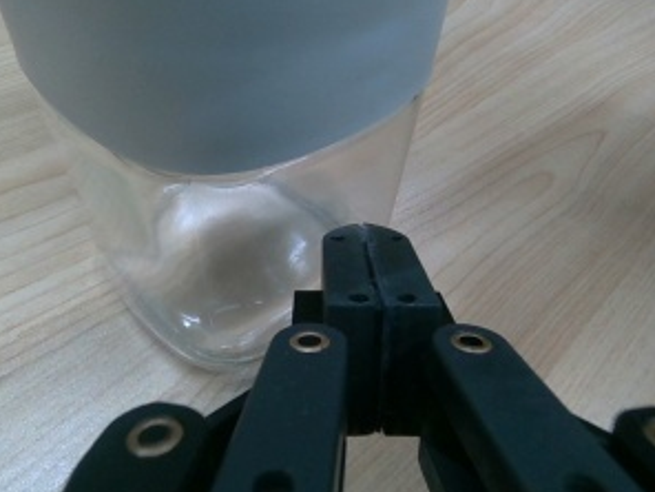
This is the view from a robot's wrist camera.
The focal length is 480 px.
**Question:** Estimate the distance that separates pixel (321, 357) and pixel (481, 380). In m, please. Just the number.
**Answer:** 0.022

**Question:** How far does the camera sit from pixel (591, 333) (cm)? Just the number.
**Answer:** 14.8

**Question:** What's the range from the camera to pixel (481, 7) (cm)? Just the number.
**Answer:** 30.5

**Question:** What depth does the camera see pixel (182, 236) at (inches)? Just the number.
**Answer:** 5.9

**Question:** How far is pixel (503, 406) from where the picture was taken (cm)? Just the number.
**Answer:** 5.8

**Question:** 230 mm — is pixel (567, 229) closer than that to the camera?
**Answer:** Yes.

